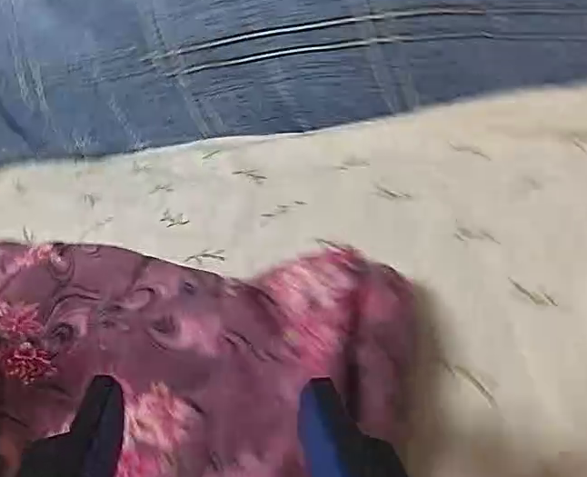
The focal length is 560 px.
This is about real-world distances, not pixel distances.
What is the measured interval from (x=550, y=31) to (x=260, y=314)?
0.217m

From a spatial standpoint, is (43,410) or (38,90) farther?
(38,90)

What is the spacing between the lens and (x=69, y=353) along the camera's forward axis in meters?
0.206

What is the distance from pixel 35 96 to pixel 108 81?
0.079 metres

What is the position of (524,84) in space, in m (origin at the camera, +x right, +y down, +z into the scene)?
(0.131, -0.084, 0.288)

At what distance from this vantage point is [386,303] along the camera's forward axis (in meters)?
0.192

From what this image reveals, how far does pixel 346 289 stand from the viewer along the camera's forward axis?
7.49 inches

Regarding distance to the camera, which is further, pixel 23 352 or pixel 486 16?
pixel 486 16

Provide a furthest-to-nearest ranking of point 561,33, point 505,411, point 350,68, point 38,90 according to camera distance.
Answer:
point 38,90, point 350,68, point 561,33, point 505,411

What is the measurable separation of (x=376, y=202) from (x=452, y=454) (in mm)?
134

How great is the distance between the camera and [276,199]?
0.298 m

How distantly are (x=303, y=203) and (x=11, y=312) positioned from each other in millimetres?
151

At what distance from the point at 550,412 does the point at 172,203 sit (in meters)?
0.243

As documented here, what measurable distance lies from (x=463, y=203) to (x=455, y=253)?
32 mm

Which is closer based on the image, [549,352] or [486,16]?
[549,352]

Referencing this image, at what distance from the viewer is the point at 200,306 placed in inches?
7.93

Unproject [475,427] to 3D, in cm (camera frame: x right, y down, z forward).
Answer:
(6.0, 5.9, 16.7)

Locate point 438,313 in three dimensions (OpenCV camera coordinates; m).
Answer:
(0.055, 0.028, 0.204)

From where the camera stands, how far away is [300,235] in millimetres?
269

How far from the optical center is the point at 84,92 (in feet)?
1.294

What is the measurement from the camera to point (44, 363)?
20.6 centimetres

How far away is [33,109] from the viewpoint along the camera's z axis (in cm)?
41.9

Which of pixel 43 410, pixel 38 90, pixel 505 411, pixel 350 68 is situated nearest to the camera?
pixel 505 411
